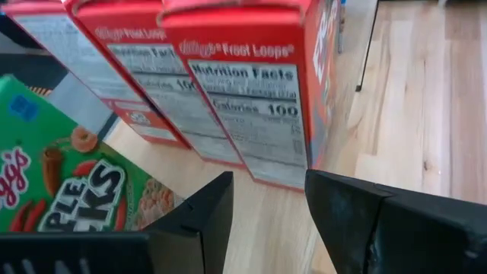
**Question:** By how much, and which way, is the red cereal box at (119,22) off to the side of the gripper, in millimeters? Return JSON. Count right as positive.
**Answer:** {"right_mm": -54}

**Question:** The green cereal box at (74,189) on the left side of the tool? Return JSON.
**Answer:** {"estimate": true}

